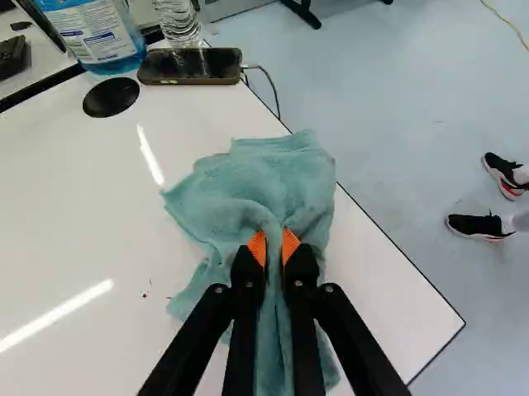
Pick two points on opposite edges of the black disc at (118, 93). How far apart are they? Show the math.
True size: about 9.0 cm
Opposite edges: (85, 111), (137, 83)
Size in pixels = sqrt((137 - 85)^2 + (111 - 83)^2) = 59 px
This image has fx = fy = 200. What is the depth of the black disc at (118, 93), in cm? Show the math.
Depth = focal length * true size / size in pixels = 200 * 9.0 / 59 = 30.5 cm
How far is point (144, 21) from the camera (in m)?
0.335
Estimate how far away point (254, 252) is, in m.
0.130
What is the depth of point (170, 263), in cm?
20.8
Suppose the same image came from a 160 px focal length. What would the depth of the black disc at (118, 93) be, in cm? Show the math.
Depth = focal length * true size / size in pixels = 160 * 9.0 / 59 = 24.4 cm
